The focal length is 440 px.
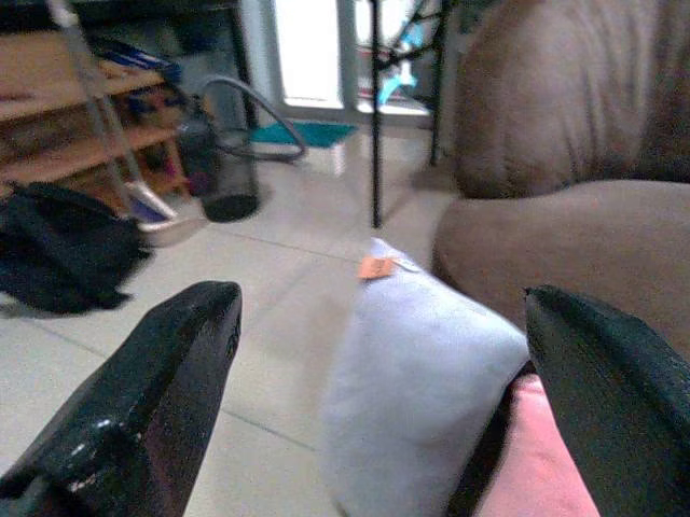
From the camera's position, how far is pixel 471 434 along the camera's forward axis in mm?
449

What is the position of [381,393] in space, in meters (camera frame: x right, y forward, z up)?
(0.033, 0.470, -0.143)

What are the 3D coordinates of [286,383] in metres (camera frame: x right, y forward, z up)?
(-0.123, 0.842, -0.238)

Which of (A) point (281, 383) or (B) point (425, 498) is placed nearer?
(B) point (425, 498)

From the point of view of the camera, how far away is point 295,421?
774 millimetres

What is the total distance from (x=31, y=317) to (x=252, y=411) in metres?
0.657

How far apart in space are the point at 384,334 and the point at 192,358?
0.418 meters

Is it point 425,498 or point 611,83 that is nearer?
point 425,498

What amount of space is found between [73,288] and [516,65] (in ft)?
3.306

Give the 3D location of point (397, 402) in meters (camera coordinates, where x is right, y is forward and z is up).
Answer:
(0.049, 0.456, -0.148)

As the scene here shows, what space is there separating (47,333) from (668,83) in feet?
4.225

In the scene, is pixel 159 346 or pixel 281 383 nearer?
pixel 159 346

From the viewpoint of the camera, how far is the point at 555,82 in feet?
2.027

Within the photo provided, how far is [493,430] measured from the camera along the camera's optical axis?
461 millimetres

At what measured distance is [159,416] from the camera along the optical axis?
0.202 feet

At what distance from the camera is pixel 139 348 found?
0.223 feet

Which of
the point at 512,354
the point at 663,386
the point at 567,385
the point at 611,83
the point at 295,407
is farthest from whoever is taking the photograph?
the point at 295,407

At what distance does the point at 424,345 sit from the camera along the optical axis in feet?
1.451

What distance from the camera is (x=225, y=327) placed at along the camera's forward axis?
0.091 m

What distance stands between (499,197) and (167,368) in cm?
65.4

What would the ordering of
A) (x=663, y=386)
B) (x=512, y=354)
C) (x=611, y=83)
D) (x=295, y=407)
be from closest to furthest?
(x=663, y=386), (x=512, y=354), (x=611, y=83), (x=295, y=407)

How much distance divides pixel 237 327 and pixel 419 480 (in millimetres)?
444

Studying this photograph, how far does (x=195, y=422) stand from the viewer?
76mm
